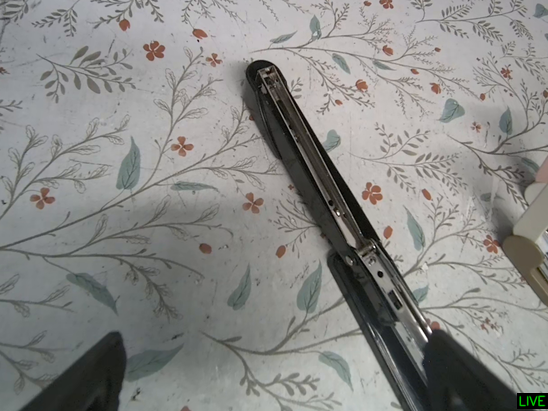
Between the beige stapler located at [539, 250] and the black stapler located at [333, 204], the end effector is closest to the black stapler.
